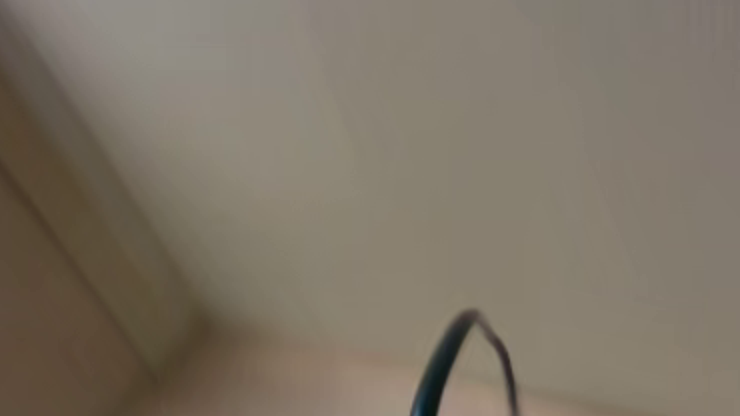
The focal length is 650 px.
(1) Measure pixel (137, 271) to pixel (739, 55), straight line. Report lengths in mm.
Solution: ~779 millimeters.
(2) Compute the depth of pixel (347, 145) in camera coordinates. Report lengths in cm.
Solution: ~58.5 centimeters.
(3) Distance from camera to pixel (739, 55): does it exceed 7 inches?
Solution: Yep.
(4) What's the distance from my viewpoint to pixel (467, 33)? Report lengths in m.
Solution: ~0.450 meters.
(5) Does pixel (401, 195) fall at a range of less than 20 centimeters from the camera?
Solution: Nope.
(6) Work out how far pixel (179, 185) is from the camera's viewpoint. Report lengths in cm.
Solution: ~78.9 centimeters.
